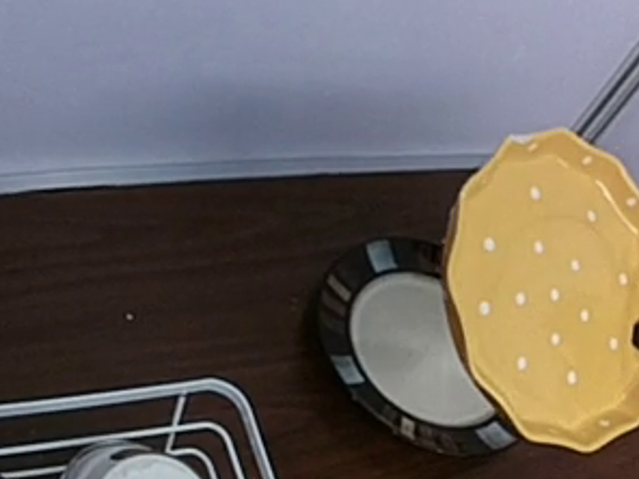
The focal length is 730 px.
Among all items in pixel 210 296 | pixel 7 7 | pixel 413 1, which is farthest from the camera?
pixel 413 1

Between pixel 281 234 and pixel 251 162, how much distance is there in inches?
3.51

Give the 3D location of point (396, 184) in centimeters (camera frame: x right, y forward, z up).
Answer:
(8.2, 77.3, 5.9)

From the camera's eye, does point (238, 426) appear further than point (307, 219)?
No

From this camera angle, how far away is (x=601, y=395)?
42.4cm

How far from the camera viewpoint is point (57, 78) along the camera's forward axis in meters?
0.548

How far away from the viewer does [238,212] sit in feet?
2.167

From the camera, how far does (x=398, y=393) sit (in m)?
0.577

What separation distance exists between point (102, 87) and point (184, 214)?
133mm

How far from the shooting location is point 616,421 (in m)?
0.415

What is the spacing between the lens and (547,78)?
32.15 inches

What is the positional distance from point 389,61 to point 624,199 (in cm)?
31.1

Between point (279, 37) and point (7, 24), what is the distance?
0.232 m

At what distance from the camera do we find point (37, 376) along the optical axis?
1.593 ft

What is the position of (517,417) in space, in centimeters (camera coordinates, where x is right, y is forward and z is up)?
(10.7, 37.8, -9.7)

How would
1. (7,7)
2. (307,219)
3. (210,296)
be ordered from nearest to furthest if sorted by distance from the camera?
(7,7) → (210,296) → (307,219)

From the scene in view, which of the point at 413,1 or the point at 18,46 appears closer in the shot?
the point at 18,46

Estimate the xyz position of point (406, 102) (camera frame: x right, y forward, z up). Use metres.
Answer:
(0.091, 0.751, 0.144)

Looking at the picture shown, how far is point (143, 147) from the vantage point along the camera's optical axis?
25.52 inches

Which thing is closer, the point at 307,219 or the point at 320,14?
the point at 320,14

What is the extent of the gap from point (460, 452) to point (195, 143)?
365 millimetres

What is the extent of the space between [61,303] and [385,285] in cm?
28.2

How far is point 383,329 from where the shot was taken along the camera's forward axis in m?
0.618
